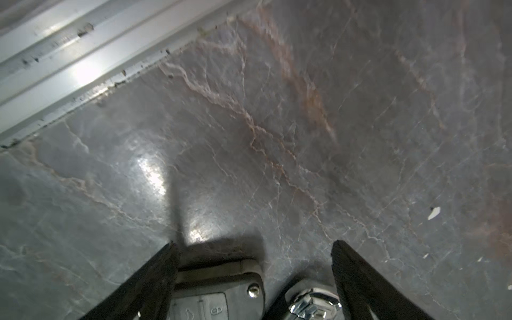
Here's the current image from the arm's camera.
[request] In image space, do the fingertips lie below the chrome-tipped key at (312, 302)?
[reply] No.
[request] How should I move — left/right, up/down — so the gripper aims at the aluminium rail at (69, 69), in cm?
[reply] Left 7.6 cm and up 8.4 cm.
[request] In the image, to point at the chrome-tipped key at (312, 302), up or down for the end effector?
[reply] Down.
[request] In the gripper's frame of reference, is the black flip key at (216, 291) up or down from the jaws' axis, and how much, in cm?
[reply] Down 1.2 cm.
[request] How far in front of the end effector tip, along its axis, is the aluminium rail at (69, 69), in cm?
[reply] 1.8 cm.
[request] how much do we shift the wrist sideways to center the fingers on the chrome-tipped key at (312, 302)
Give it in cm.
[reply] Right 3.5 cm.
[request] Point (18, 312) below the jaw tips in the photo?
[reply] Yes.
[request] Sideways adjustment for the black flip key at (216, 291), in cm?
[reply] Left 2.0 cm.
